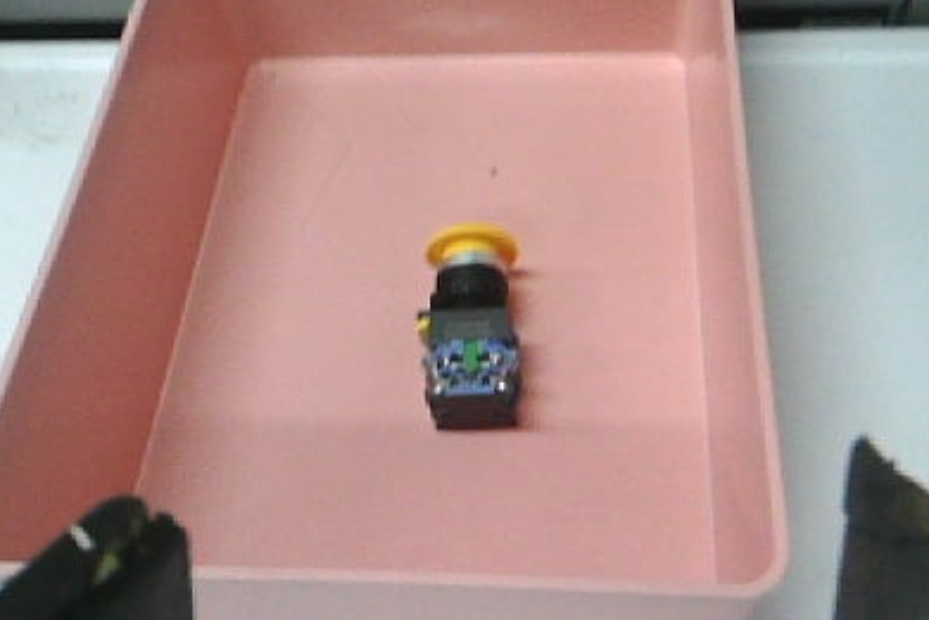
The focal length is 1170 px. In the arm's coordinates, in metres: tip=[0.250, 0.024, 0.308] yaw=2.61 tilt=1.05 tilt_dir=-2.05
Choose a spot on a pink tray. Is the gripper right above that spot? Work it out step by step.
Pink tray: at (371, 614)
Where the gripper would land: below the picture
Gap right in the picture ≈ -0.060 m
Gap up in the picture ≈ 0.091 m
Picture right, in the arm's axes = (cos(yaw), sin(yaw)) = (cos(2.61), sin(2.61)) = (-0.862, 0.507)
Picture up, in the arm's axes = (-sin(yaw), cos(yaw)) = (-0.507, -0.862)
Move = gap right × picture right + gap up × picture up = -0.060 × (-0.862, 0.507) + 0.091 × (-0.507, -0.862) = (0.006, -0.109) m
Goal = tip + move = (0.250, 0.024) + (0.006, -0.109) = (0.256, -0.085) m
Distance to move = √(0.006² + (-0.109)²) = 0.109 m
Lined up (within 0.02 m)? 0.109 ≥ 0.02, so no
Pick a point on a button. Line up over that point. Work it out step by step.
Button: at (469, 331)
Where the gripper would land: below the picture
Gap right in the picture ≈ -0.034 m
Gap up in the picture ≈ 0.211 m
Picture right, in the arm's axes = (cos(yaw), sin(yaw)) = (cos(2.61), sin(2.61)) = (-0.862, 0.507)
Picture up, in the arm's axes = (-sin(yaw), cos(yaw)) = (-0.507, -0.862)
Move = gap right × picture right + gap up × picture up = -0.034 × (-0.862, 0.507) + 0.211 × (-0.507, -0.862) = (-0.078, -0.199) m
Goal = tip + move = (0.250, 0.024) + (-0.078, -0.199) = (0.172, -0.175) m
Distance to move = √((-0.078)² + (-0.199)²) = 0.214 m
Already lined up (within 0.02 m)? 0.214 ≥ 0.02, so no
